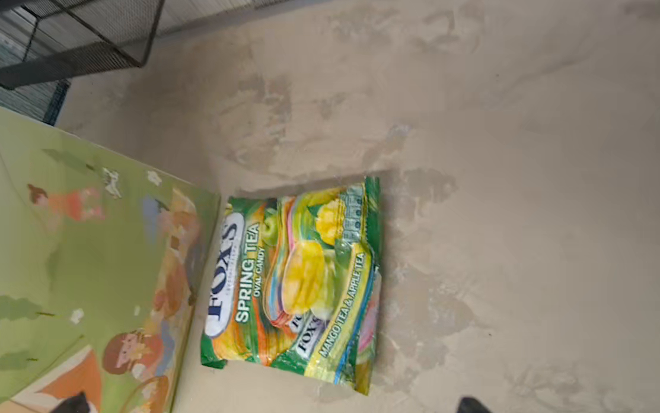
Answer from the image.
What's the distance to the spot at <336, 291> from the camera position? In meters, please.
0.279

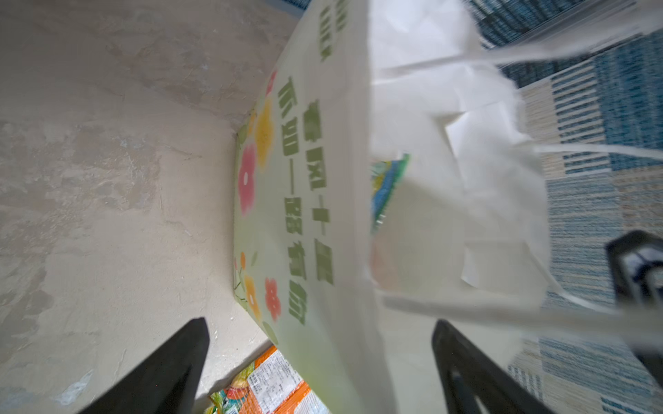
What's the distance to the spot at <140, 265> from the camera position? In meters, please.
0.251

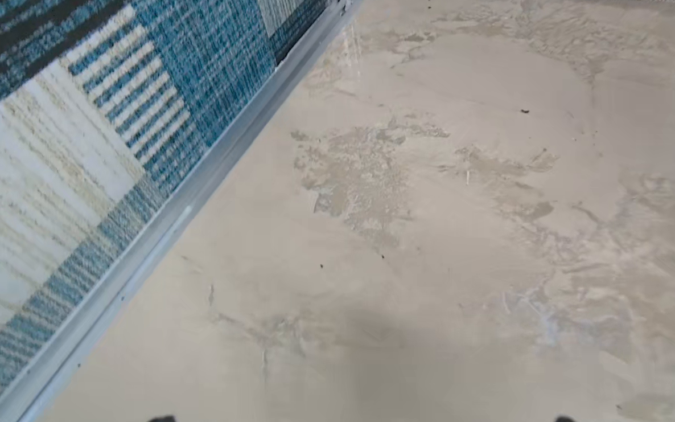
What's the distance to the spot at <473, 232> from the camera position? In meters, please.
0.255

